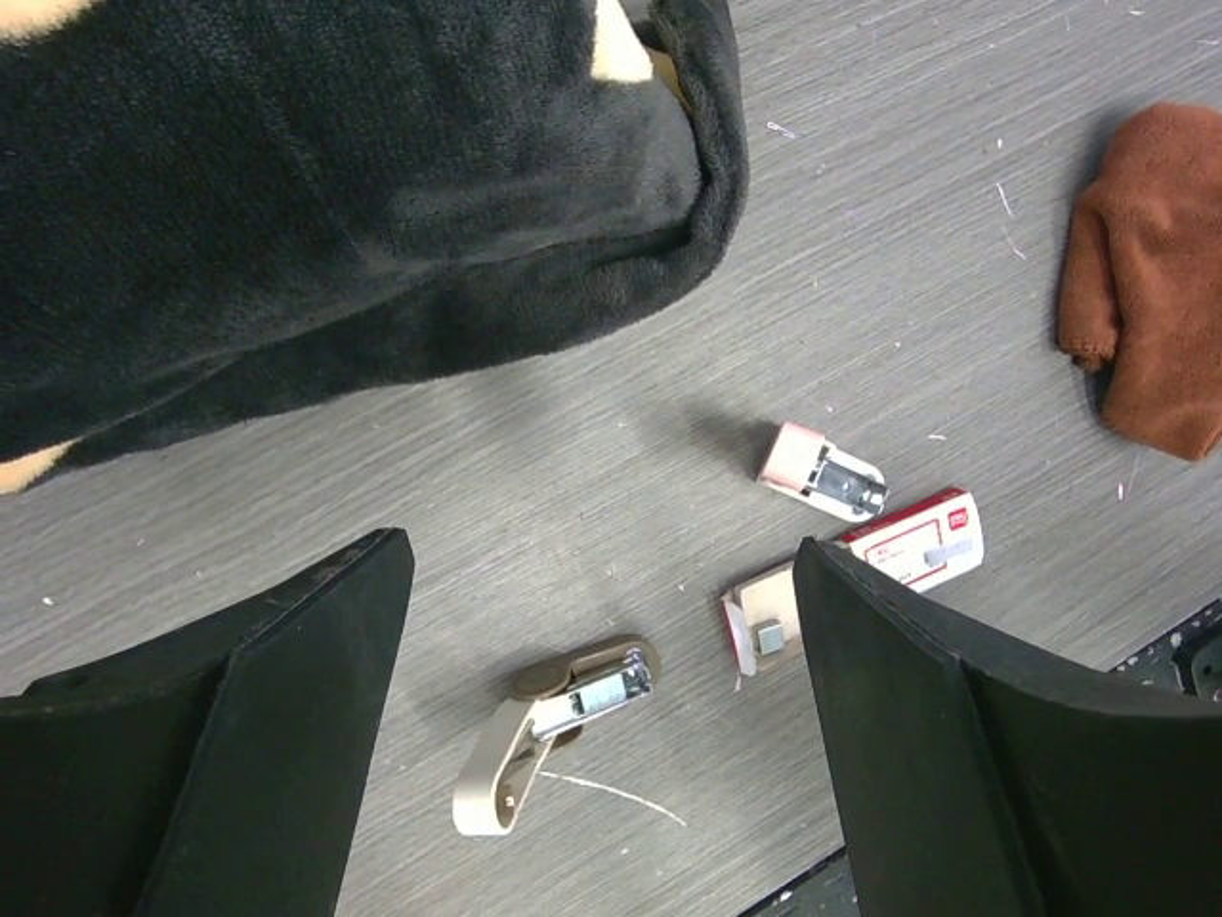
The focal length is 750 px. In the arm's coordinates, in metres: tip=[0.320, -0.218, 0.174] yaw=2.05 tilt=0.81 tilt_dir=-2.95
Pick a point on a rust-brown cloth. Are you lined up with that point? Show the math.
Rust-brown cloth: pixel (1142, 262)
Spot straight below the gripper: (494, 459)
Offset right in the image ~ 0.288 m
Offset up in the image ~ 0.088 m
Image right, in the arm's axes = (cos(yaw), sin(yaw)) = (cos(2.05), sin(2.05)) = (-0.461, 0.887)
Image up, in the arm's axes = (-sin(yaw), cos(yaw)) = (-0.887, -0.461)
Move = offset right * image right + offset up * image up = 0.288 * (-0.461, 0.887) + 0.088 * (-0.887, -0.461) = (-0.211, 0.215) m
Goal = tip + move = (0.320, -0.218) + (-0.211, 0.215) = (0.109, -0.003) m
Length of the move = sqrt((-0.211)**2 + 0.215**2) = 0.301 m
Lined up (within 0.02 m)? 0.301 >= 0.02, so no
